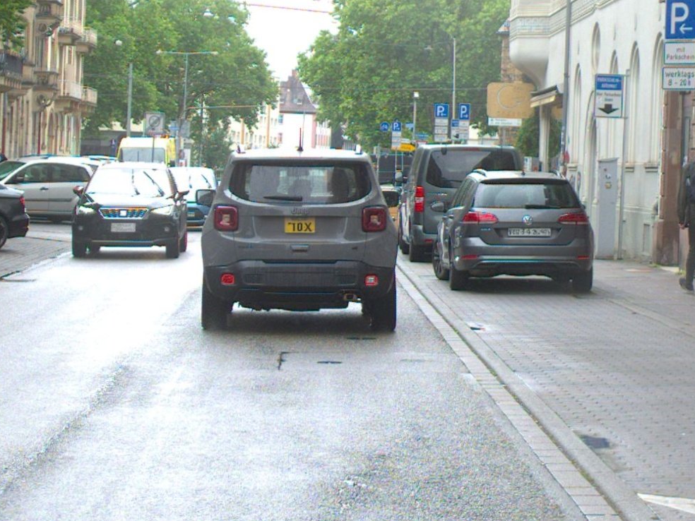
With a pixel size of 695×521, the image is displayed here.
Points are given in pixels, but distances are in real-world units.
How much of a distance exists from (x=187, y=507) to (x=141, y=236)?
28202 mm

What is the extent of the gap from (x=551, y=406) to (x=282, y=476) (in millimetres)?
3943

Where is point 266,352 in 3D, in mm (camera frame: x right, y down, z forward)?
(-646, 728, 19292)

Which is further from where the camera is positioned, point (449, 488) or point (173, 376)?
point (173, 376)

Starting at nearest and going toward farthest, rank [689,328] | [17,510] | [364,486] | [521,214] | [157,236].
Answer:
[17,510]
[364,486]
[689,328]
[521,214]
[157,236]

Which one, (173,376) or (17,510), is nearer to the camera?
(17,510)

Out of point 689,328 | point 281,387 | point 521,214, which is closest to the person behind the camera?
point 281,387

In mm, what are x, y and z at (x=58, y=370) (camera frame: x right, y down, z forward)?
(-2072, 789, 17394)

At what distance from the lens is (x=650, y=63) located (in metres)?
43.2

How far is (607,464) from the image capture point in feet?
40.3

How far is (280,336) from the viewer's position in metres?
21.0

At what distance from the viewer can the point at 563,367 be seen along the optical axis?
1821cm

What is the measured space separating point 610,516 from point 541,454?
2.21 m

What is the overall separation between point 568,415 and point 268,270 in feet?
22.9

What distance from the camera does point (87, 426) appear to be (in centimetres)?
1376

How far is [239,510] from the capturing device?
10.7m

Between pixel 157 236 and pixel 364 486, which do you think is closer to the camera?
pixel 364 486

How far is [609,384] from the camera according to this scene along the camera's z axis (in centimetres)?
1681

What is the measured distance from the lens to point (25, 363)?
17990 mm

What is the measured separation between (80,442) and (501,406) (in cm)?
325

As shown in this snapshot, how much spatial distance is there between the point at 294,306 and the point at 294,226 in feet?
3.16

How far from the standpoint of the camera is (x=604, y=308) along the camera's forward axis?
25850 mm

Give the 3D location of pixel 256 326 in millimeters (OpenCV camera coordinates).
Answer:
(-851, 605, 22467)
